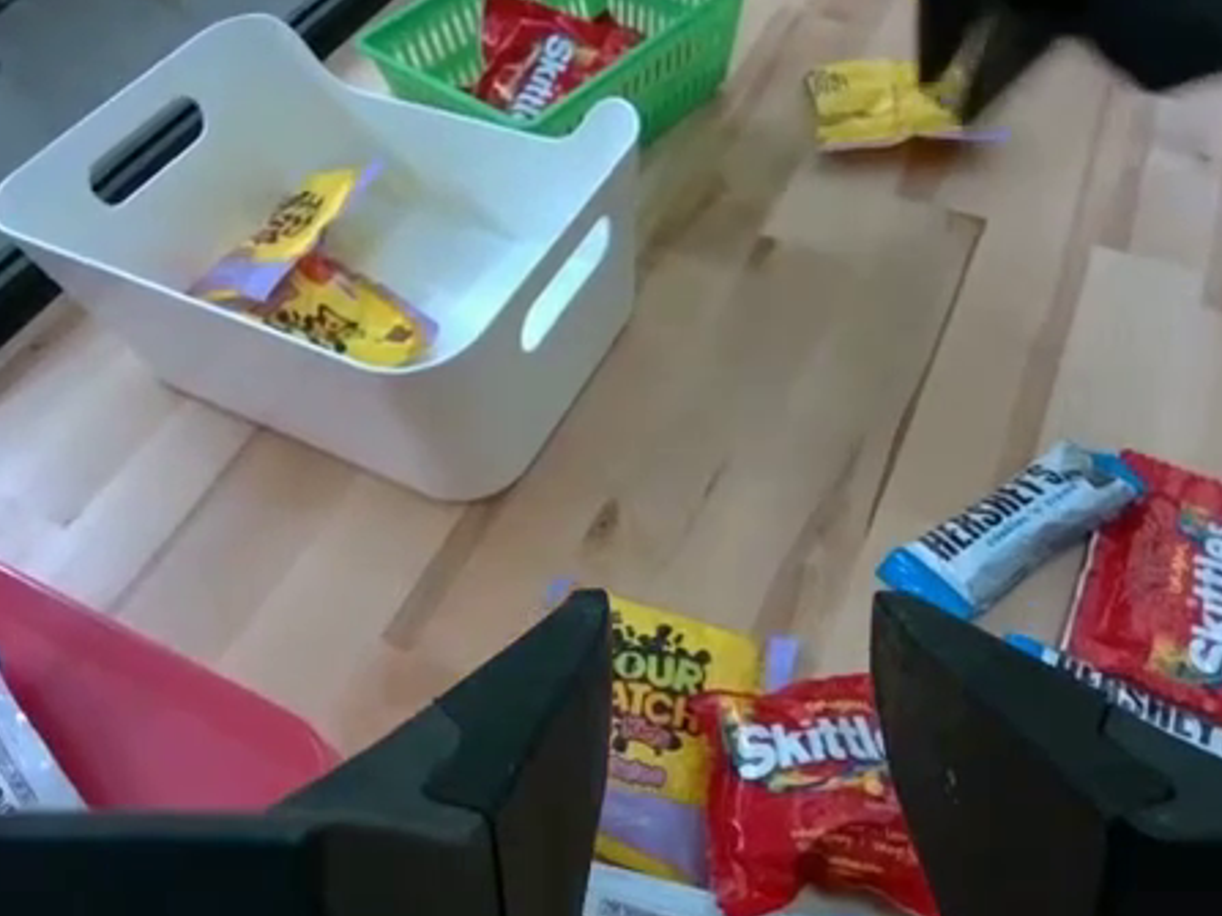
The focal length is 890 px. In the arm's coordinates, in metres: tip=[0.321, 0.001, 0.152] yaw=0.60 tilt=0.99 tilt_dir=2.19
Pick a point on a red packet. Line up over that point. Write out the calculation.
Red packet: pixel (1212, 575)
Spot straight below the gripper: (720, 878)
Gap right in the image ≈ 0.154 m
Gap up in the image ≈ 0.087 m
Image right, in the arm's axes = (cos(yaw), sin(yaw)) = (cos(0.60), sin(0.60)) = (0.825, 0.565)
Image up, in the arm's axes = (-sin(yaw), cos(yaw)) = (-0.565, 0.825)
Move = gap right × image right + gap up × image up = 0.154 × (0.825, 0.565) + 0.087 × (-0.565, 0.825) = (0.078, 0.159) m
Goal = tip + move = (0.321, 0.001) + (0.078, 0.159) = (0.399, 0.160) m
Length of the move = √(0.078² + 0.159²) = 0.177 m
Already lined up (within 0.02 m)? 0.177 ≥ 0.02, so no
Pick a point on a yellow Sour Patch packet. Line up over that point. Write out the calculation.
Yellow Sour Patch packet: pixel (684, 657)
Spot straight below the gripper: (720, 878)
Gap right in the image ≈ -0.009 m
Gap up in the image ≈ 0.063 m
Image right, in the arm's axes = (cos(yaw), sin(yaw)) = (cos(0.60), sin(0.60)) = (0.825, 0.565)
Image up, in the arm's axes = (-sin(yaw), cos(yaw)) = (-0.565, 0.825)
Move = gap right × image right + gap up × image up = -0.009 × (0.825, 0.565) + 0.063 × (-0.565, 0.825) = (-0.043, 0.047) m
Goal = tip + move = (0.321, 0.001) + (-0.043, 0.047) = (0.278, 0.048) m
Length of the move = √((-0.043)² + 0.047²) = 0.064 m
Already lined up (within 0.02 m)? 0.064 ≥ 0.02, so no
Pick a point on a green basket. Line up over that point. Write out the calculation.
Green basket: pixel (416, 58)
Spot straight below the gripper: (720, 878)
Gap right in the image ≈ -0.128 m
Gap up in the image ≈ 0.344 m
Image right, in the arm's axes = (cos(yaw), sin(yaw)) = (cos(0.60), sin(0.60)) = (0.825, 0.565)
Image up, in the arm's axes = (-sin(yaw), cos(yaw)) = (-0.565, 0.825)
Move = gap right × image right + gap up × image up = -0.128 × (0.825, 0.565) + 0.344 × (-0.565, 0.825) = (-0.300, 0.211) m
Goal = tip + move = (0.321, 0.001) + (-0.300, 0.211) = (0.021, 0.212) m
Length of the move = √((-0.300)² + 0.211²) = 0.367 m
Already lined up (within 0.02 m)? 0.367 ≥ 0.02, so no
